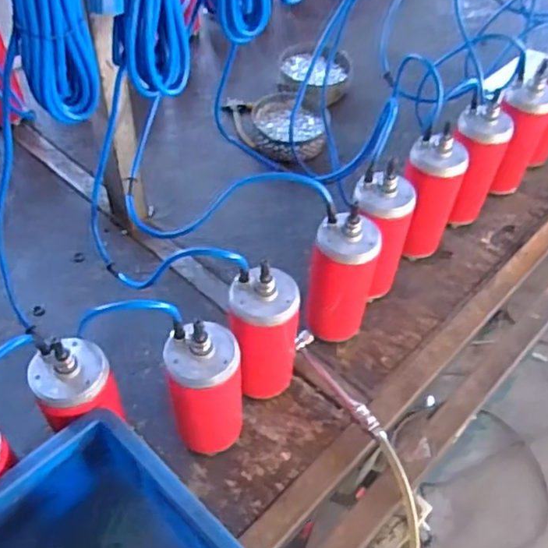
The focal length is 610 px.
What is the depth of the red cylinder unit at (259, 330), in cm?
70.5
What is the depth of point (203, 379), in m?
0.63
